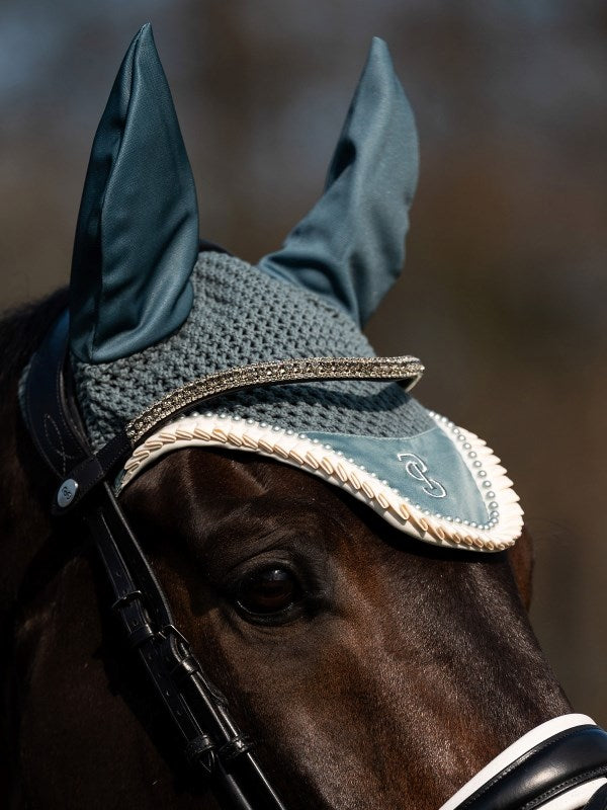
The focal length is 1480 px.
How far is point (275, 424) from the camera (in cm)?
84.0
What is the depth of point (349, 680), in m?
0.791
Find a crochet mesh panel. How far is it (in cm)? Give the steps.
Pixel: (242, 340)
Endpoints: (72, 358), (424, 410)
Span in pixels = √((424 - 72)² + (410 - 358)²) = 356 px
True span ≈ 21.0 cm
Depth = focal length · true span / span in pixels = 1480 · 21.0 / 356 = 87.3 cm
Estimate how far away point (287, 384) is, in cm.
85.4
